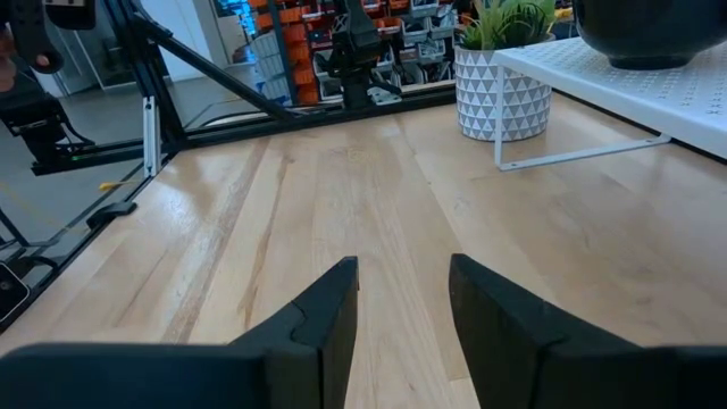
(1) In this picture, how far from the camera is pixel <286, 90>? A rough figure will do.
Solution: about 267 cm
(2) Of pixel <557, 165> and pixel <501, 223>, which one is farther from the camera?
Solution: pixel <557, 165>
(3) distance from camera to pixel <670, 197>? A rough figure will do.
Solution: about 35 cm
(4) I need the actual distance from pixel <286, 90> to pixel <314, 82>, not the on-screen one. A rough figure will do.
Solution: about 21 cm
